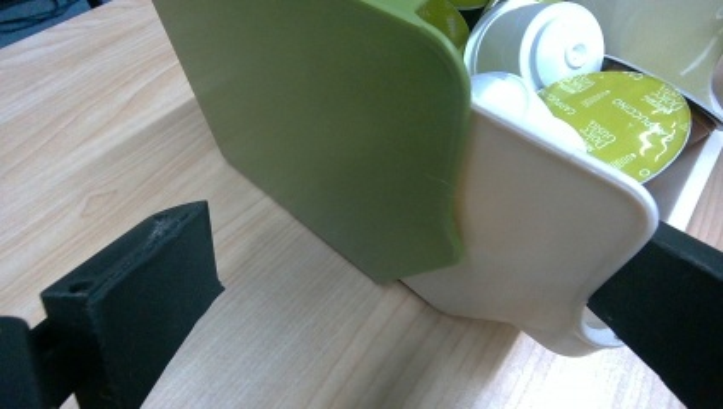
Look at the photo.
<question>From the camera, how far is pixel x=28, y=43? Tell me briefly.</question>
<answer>Pixel x=28, y=43 lies at roughly 285 millimeters from the camera.</answer>
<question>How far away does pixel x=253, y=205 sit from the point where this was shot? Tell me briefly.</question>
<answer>Measured from the camera, pixel x=253, y=205 is 200 millimeters away.</answer>
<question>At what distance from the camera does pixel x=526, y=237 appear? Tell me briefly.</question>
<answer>Along the camera's viewing axis, pixel x=526, y=237 is 76 millimeters out.</answer>
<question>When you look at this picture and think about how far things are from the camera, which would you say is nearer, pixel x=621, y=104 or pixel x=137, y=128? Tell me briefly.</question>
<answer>Between pixel x=621, y=104 and pixel x=137, y=128, the one more in the foreground is pixel x=621, y=104.</answer>
